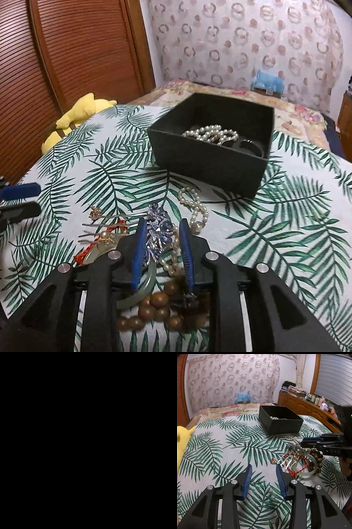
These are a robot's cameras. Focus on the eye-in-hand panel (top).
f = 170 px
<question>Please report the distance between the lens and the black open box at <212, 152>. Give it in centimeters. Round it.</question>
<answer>15 cm.</answer>
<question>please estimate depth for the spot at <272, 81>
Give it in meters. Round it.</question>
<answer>1.39 m.</answer>
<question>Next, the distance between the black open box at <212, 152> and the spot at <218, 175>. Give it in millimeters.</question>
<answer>30 mm.</answer>
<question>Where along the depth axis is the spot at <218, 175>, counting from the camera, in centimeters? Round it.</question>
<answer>17 cm.</answer>
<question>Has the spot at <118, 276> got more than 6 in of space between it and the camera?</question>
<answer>Nope.</answer>
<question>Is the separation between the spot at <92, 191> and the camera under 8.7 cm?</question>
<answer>Nope.</answer>
